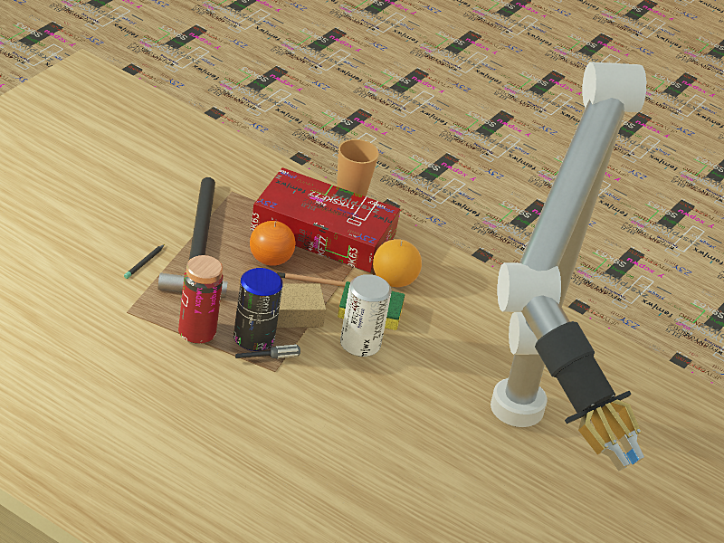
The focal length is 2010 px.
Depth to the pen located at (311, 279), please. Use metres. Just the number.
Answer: 3.32
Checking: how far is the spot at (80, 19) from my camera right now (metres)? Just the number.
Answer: 5.03
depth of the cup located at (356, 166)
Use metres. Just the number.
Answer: 3.42
